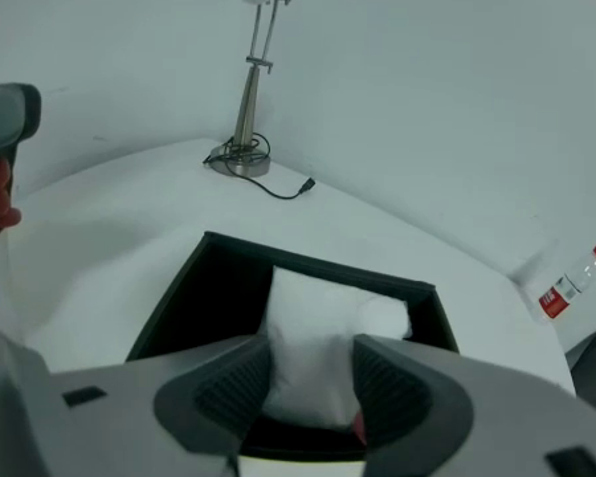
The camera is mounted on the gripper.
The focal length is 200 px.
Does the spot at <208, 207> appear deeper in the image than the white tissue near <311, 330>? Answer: Yep.
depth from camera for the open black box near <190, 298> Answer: Looks like 12.8 centimetres.
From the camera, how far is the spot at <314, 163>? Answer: 52.9 centimetres, roughly.
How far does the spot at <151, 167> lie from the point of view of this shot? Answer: 40.1 centimetres.
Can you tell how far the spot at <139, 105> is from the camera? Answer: Somewhere near 40.0 centimetres.
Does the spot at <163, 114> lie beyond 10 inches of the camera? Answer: Yep.
